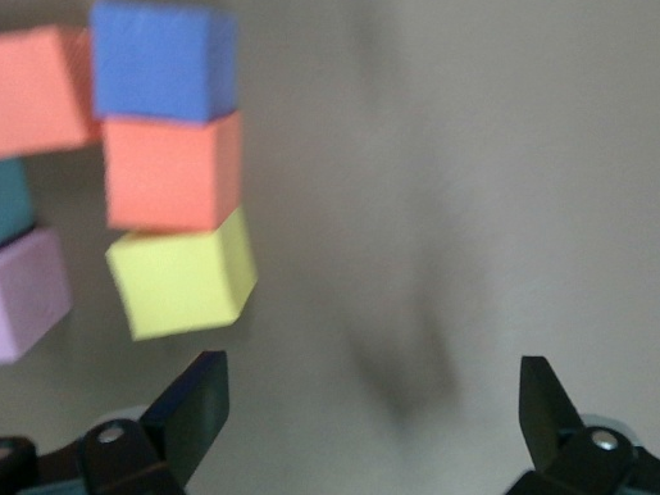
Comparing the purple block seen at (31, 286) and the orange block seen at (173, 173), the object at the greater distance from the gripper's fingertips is the purple block.
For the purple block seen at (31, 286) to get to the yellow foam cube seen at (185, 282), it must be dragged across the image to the right.
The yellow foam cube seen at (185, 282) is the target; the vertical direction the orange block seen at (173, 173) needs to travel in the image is down.
